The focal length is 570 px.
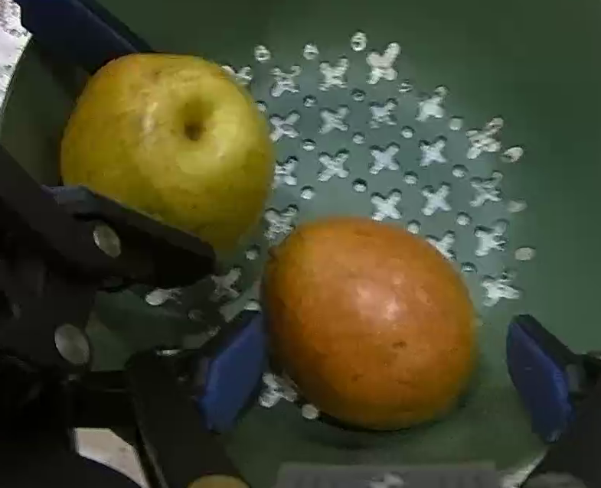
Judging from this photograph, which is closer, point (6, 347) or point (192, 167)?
point (6, 347)

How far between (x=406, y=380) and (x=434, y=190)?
11.4 cm

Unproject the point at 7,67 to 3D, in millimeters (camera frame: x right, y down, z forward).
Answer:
(-144, -80, 242)

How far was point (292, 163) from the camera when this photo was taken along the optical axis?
0.230 m

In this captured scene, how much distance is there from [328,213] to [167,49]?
87 millimetres

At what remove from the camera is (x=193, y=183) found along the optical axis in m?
0.141

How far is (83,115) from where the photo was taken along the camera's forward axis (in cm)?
14.4

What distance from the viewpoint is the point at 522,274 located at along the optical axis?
8.14 inches

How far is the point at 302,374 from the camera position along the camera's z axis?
0.451 ft

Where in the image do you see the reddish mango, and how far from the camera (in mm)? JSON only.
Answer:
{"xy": [370, 320], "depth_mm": 129}

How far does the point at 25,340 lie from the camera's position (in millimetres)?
75

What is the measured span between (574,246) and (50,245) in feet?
0.538

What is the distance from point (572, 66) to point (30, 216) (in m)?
0.175

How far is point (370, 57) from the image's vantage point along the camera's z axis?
23.6 cm

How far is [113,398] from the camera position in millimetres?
90

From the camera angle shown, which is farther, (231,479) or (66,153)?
(66,153)

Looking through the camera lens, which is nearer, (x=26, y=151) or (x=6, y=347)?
(x=6, y=347)

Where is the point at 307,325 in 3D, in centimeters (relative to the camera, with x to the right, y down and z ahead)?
(0.1, 1.9, 13.5)
